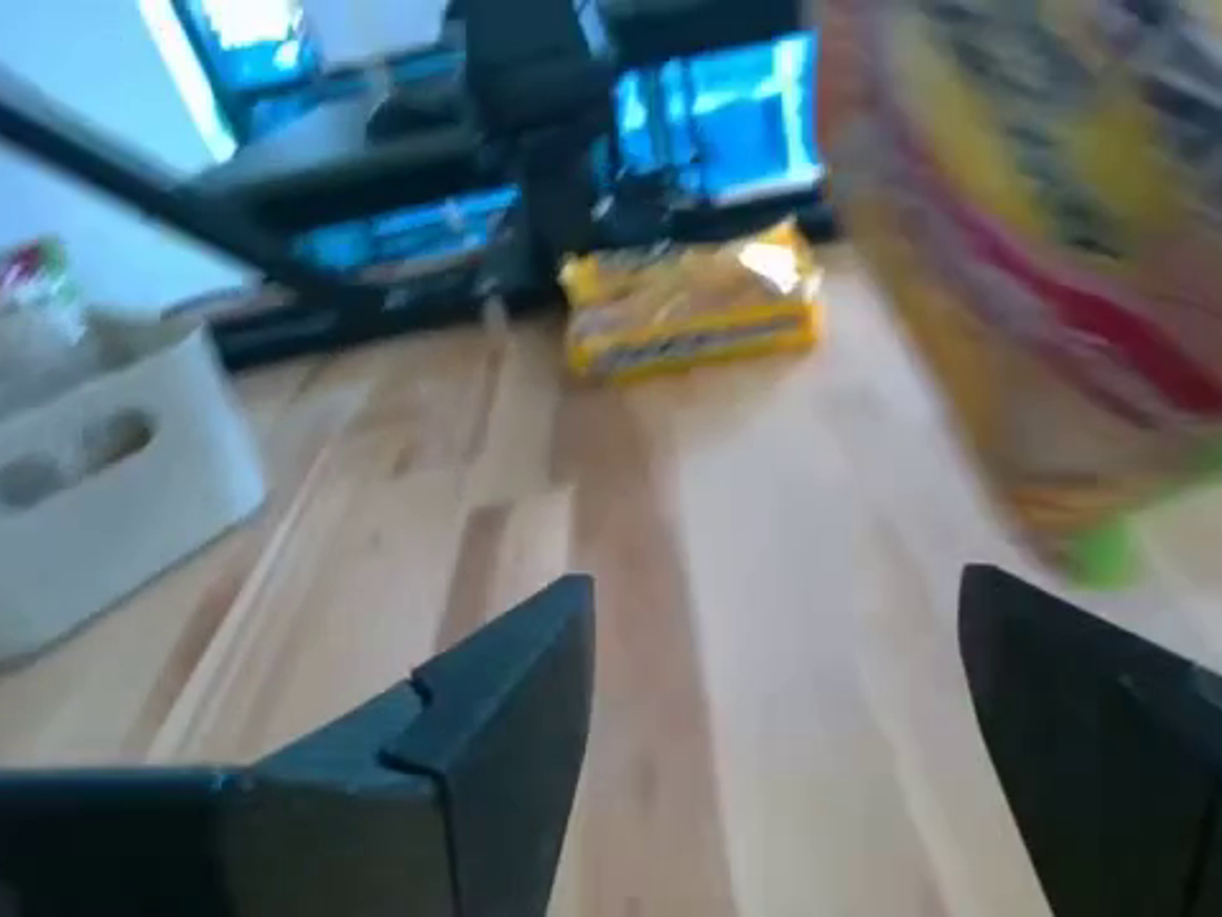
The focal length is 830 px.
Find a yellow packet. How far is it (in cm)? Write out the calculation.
Location: (681, 306)
Endpoints: (569, 323), (818, 282)
Size in pixels = sqrt((818 - 569)^2 + (323 - 282)^2) = 252 px
Actual size: about 12.4 cm
Depth = focal length * actual size / size in pixels = 830 * 12.4 / 252 = 40.8 cm
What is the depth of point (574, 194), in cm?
49.6
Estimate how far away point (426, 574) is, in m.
0.305
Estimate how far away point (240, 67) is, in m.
2.786
